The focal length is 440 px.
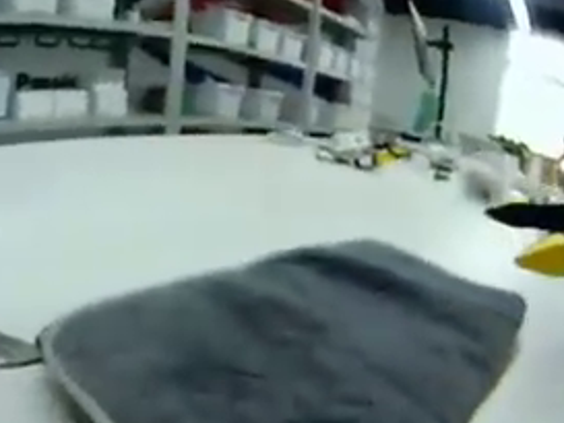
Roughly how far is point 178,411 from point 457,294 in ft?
0.772

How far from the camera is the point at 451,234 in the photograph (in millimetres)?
679

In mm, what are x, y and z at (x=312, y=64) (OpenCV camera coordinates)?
(309, -1246, 3620)

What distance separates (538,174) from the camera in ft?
10.709

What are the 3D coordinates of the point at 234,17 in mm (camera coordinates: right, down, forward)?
(-253, -1331, 2796)

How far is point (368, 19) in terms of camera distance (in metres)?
4.522

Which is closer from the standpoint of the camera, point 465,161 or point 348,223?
point 348,223

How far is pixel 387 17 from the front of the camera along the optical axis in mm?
5304

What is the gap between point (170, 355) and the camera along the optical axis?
0.194m

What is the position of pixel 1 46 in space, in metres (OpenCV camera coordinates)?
(-1.521, -1.036, 2.036)

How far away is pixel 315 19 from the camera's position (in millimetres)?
3465

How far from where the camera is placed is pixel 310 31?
3.518 m

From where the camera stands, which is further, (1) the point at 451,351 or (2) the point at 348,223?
(2) the point at 348,223

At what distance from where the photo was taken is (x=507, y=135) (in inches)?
188.45

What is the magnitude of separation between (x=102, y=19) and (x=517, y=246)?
6.897ft

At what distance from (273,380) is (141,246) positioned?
0.803ft

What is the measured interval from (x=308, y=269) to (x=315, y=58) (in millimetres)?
3563

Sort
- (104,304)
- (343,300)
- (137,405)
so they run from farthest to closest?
(343,300) → (104,304) → (137,405)

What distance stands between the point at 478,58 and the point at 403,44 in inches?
38.56

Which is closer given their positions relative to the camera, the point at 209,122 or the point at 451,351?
the point at 451,351

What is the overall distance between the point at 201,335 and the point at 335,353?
71mm

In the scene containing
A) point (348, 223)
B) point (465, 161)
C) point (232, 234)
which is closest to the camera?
point (232, 234)

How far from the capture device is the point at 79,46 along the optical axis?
2.445 meters
